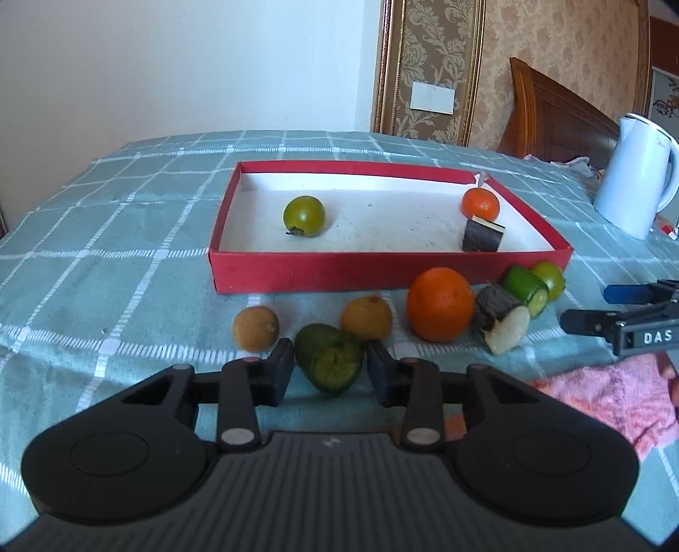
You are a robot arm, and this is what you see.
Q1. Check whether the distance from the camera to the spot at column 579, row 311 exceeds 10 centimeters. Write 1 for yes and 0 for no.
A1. 1

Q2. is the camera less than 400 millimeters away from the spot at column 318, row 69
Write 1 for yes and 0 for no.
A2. 0

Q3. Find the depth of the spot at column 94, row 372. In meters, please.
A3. 0.136 meters.

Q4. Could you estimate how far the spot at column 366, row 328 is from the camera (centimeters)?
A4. 15.0 centimeters.

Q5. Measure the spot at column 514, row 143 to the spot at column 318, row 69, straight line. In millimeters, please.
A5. 795 millimeters.

